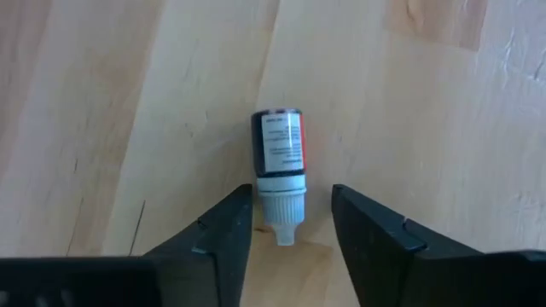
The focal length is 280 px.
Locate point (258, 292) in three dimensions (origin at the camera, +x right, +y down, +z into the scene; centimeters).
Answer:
(-0.5, 5.5, 10.9)

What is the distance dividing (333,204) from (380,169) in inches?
1.06

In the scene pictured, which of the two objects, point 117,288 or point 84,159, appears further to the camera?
point 84,159

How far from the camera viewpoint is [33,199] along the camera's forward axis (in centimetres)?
10.7

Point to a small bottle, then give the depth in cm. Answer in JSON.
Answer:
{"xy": [279, 167], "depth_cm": 9.4}

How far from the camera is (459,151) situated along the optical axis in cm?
11.5

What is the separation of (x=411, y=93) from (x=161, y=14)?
0.108 m

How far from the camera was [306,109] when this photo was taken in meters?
0.113

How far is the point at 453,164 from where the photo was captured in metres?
0.114

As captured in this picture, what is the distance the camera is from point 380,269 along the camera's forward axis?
7.0cm

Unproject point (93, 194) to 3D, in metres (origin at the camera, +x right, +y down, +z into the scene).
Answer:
(-0.070, 0.016, 0.108)

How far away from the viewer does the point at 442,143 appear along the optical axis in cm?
11.5

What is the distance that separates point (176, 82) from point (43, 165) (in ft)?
0.200

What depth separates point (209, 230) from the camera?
0.225ft

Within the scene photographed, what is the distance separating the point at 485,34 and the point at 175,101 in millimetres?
134

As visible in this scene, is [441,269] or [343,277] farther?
[343,277]

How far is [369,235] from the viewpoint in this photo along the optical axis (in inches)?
2.95
